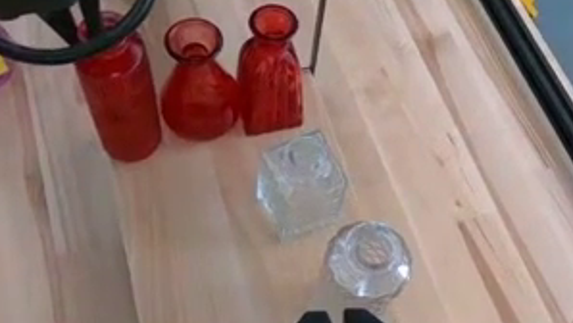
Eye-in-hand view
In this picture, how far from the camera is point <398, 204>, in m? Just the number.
0.583
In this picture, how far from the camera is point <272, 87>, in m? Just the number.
0.514
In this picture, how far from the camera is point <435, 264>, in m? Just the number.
0.556
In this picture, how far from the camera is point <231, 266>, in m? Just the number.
0.495
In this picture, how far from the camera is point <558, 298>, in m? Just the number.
0.547
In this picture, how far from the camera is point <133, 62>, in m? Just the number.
0.453
